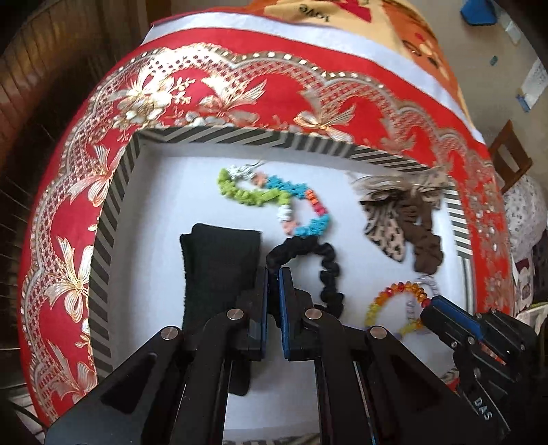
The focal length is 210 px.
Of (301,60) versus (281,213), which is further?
(301,60)

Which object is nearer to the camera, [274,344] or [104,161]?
[274,344]

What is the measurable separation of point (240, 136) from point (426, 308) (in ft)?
0.612

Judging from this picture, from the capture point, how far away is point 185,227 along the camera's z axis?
0.472 ft

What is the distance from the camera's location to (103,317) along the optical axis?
92mm

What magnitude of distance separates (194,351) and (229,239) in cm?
7.3

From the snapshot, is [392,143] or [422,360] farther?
[392,143]

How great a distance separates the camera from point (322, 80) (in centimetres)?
19.8

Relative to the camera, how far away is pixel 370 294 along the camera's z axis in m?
0.152

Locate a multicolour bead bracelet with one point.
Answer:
(273, 195)

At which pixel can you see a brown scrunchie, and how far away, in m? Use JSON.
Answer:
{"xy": [424, 240], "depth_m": 0.159}

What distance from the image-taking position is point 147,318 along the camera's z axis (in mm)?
117

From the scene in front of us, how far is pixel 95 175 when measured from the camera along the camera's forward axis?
145 mm

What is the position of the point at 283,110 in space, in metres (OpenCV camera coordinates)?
(0.013, -0.120, 0.199)

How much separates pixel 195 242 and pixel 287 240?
0.061 metres

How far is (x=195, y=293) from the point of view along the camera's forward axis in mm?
109

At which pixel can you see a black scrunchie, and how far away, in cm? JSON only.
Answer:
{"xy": [327, 270], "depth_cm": 14.9}

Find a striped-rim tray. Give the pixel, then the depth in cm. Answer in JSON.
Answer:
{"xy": [113, 212], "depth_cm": 11.3}

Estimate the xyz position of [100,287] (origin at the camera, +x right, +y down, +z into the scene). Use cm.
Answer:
(-10.6, 3.9, 9.5)

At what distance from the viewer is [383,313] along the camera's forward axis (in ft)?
0.486

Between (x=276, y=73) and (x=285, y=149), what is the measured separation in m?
0.114
